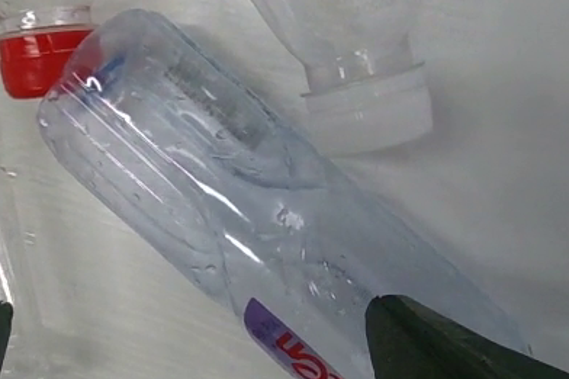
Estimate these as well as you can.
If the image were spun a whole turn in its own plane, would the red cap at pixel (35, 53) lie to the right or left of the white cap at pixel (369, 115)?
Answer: left
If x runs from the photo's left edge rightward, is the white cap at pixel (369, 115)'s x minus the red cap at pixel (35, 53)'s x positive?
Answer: yes
